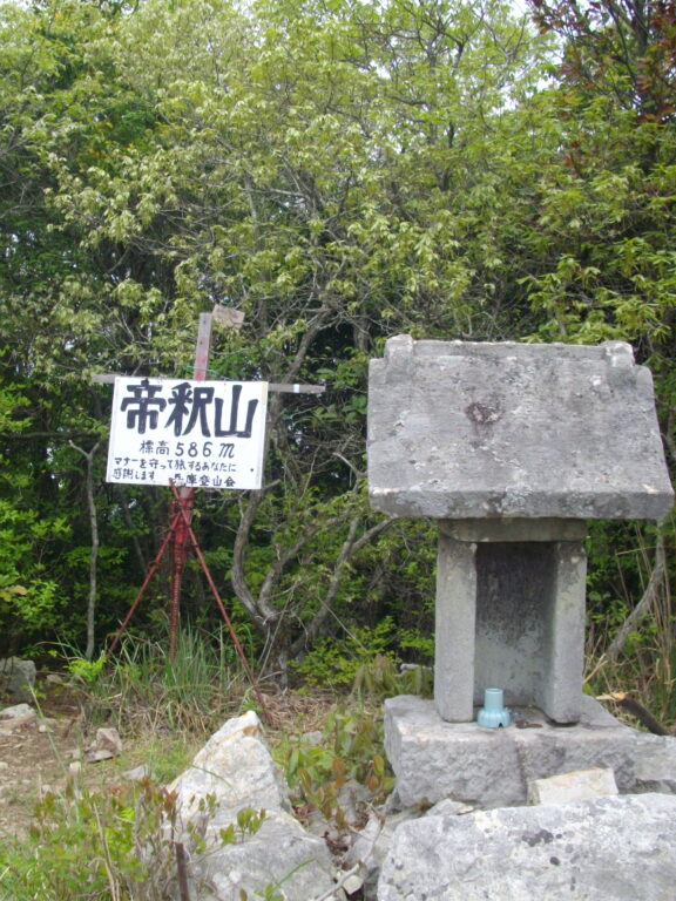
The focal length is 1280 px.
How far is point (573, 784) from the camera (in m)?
2.916
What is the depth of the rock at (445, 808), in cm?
294.2
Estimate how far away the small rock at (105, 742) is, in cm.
438.9
